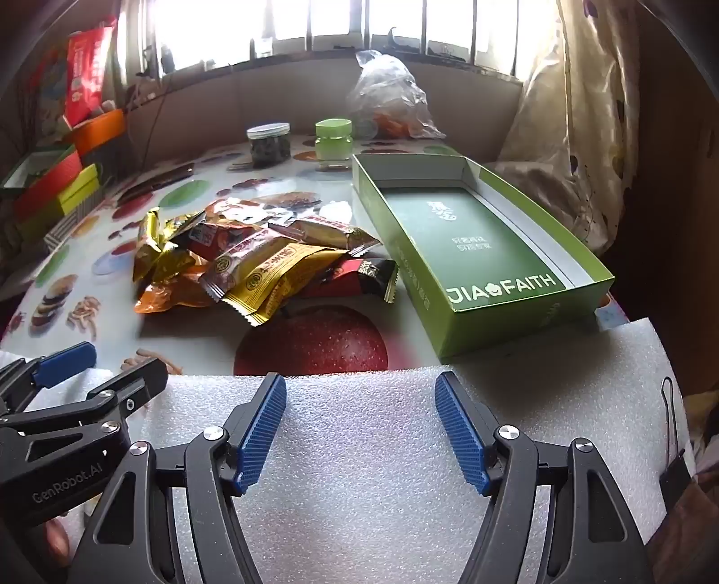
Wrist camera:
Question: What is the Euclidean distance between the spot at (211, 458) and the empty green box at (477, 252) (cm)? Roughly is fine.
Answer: 21 centimetres

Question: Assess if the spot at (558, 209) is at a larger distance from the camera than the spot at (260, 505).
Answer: yes

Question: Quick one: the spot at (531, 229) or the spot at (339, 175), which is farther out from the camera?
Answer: the spot at (339, 175)

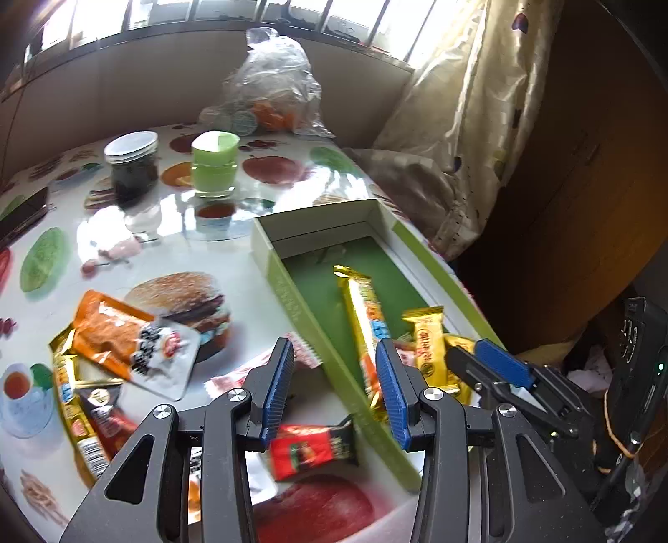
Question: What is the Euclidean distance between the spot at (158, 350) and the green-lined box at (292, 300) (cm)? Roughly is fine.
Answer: 10 centimetres

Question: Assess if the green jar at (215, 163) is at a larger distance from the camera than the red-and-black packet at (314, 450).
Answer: yes

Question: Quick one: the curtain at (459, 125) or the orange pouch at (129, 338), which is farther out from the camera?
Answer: the curtain

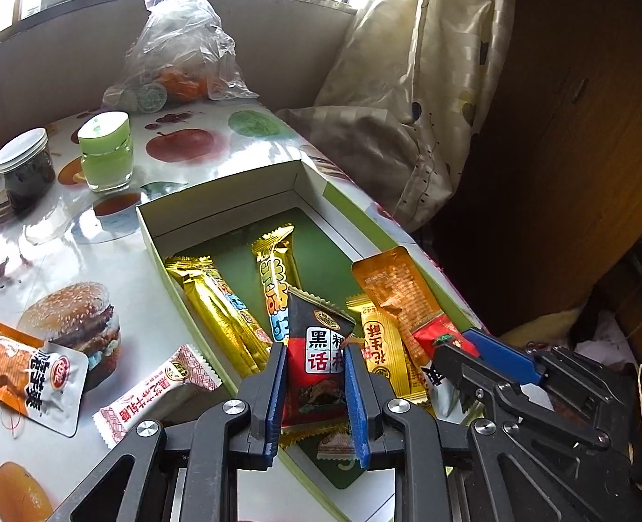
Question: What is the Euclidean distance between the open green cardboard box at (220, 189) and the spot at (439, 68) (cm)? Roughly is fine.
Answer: 52 centimetres

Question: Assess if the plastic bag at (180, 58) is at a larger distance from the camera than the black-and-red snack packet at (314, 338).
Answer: yes

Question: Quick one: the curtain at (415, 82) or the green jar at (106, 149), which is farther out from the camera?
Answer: the curtain

